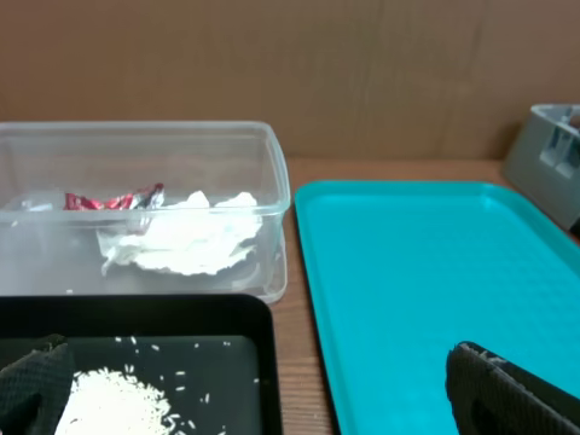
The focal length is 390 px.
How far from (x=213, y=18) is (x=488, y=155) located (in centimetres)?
48.0

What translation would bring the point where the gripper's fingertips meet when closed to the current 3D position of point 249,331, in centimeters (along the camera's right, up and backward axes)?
(-2.6, -6.0, -22.6)

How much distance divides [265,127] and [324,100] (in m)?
0.174

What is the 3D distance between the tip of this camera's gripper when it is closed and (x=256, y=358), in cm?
23.0

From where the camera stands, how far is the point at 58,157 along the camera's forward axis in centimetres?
43.7

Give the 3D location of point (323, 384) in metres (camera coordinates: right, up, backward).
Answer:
(0.025, -0.127, -0.299)

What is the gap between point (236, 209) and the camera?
30.4 cm

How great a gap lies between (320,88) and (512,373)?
1.775ft

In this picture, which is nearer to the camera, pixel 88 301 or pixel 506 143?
pixel 88 301

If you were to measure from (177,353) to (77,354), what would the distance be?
7.8 cm

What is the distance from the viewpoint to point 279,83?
564mm

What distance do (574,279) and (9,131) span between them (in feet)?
2.036

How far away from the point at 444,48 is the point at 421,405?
1.555 feet

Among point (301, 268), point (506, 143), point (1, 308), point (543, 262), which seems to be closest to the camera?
point (1, 308)

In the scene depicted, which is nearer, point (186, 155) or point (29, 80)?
point (186, 155)

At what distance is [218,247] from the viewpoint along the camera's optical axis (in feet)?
1.135

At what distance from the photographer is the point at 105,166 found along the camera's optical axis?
45.4cm

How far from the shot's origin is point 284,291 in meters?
0.367

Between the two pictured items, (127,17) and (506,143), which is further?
(506,143)

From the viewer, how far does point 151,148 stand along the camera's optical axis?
1.465ft

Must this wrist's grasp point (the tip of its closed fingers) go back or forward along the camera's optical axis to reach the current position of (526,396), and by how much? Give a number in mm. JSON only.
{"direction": "back", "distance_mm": 23}

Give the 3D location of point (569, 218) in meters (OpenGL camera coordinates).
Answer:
(0.345, -0.001, -0.507)

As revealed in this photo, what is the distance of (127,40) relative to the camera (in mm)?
512

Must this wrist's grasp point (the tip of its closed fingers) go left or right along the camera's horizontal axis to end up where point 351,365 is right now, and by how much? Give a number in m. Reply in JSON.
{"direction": "right", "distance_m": 0.055}

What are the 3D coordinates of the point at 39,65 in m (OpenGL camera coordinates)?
(-0.349, 0.211, -0.519)

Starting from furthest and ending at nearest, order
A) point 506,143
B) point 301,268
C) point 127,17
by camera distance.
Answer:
1. point 506,143
2. point 127,17
3. point 301,268

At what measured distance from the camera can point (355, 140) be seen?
2.057 ft
